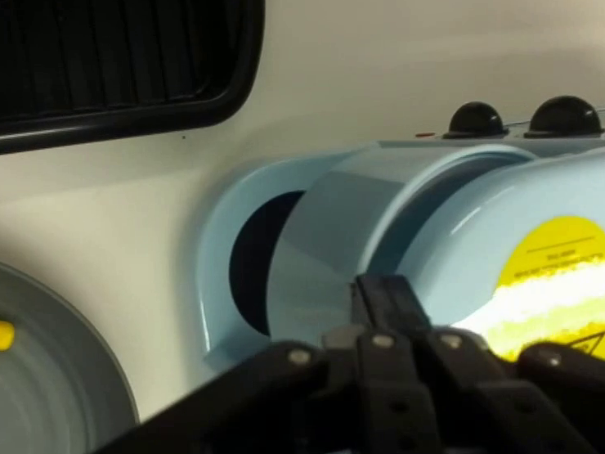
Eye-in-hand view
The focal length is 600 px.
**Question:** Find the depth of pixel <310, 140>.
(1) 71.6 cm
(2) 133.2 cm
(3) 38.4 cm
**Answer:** 3

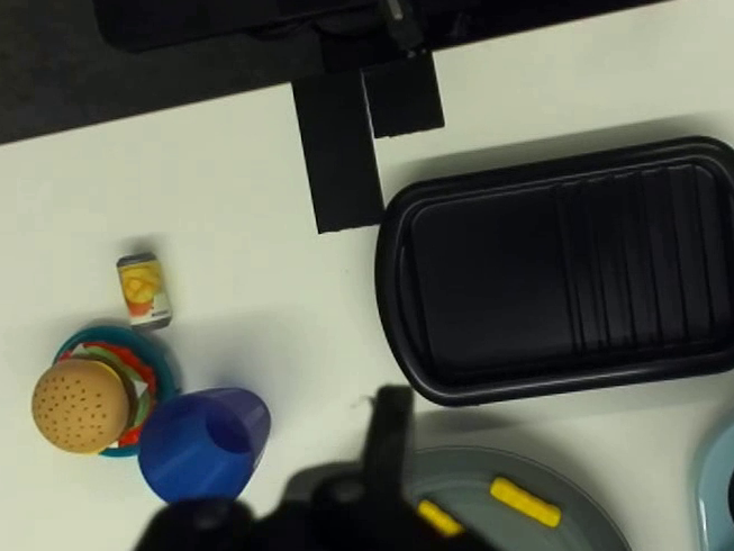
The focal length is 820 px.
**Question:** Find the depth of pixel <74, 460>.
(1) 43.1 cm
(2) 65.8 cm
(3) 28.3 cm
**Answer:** 2

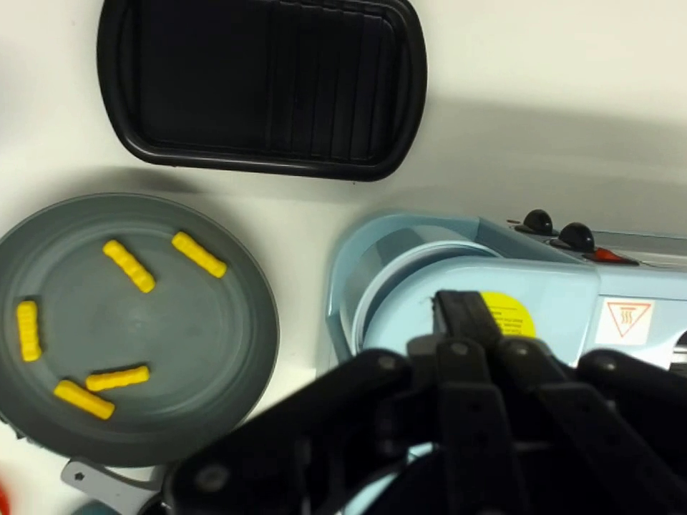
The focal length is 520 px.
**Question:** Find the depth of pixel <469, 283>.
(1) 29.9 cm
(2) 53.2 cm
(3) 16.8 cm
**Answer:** 1

